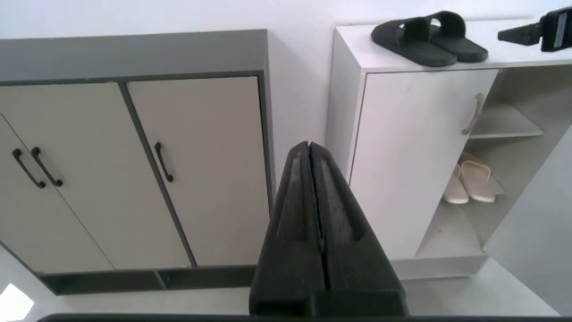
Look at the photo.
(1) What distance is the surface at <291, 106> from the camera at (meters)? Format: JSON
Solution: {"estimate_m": 0.948}
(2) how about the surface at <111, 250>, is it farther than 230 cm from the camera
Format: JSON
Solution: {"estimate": false}
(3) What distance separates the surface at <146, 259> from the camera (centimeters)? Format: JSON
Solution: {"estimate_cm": 96.4}
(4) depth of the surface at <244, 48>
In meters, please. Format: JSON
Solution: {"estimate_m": 0.665}
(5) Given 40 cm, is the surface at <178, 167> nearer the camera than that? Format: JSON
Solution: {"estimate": false}
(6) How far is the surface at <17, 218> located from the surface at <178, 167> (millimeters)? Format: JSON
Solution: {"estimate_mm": 528}
